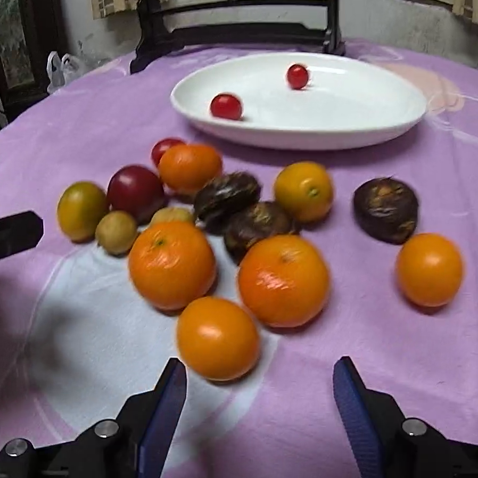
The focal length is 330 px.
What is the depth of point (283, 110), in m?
0.298
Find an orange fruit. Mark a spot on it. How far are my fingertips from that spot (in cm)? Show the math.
Where the fingertips would meet: at (264, 372), depth ≈ 12.9 cm
Orange fruit: at (282, 278), depth ≈ 14.1 cm
Ahead = object depth − fingertip depth = 14.1 − 12.9 = 1.2 cm
Right of the fingertips ≈ 0.8 cm
Down from the fingertips ≈ -3.8 cm
Total distance = √(ahead² + right² + down²) = √(1.2² + 0.8² + (-3.8)²) = 4.1 cm
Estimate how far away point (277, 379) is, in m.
0.144
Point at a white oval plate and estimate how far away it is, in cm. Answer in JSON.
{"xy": [353, 103], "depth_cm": 30.8}
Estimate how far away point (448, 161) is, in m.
0.243
